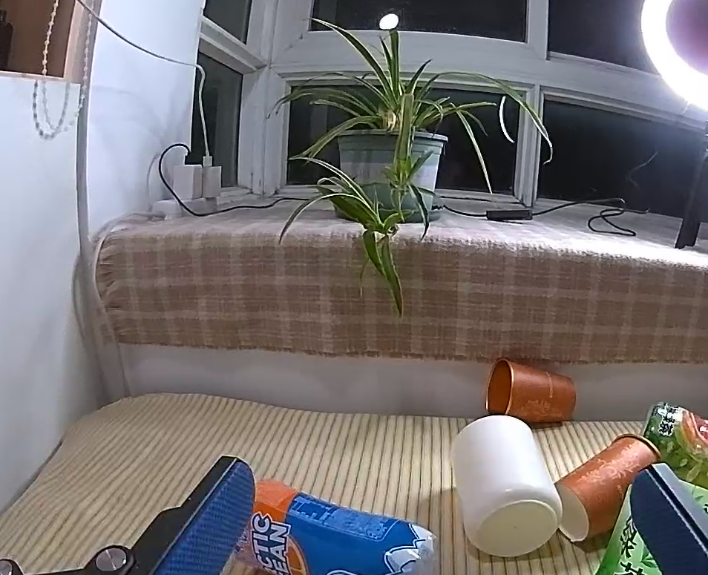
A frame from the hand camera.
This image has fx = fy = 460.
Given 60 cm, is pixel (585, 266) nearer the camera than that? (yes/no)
yes
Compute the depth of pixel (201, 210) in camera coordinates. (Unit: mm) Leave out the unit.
701
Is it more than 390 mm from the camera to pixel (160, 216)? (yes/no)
yes
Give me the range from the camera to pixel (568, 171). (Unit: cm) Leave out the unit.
116.9
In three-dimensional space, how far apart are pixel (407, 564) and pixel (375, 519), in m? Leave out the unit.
0.038
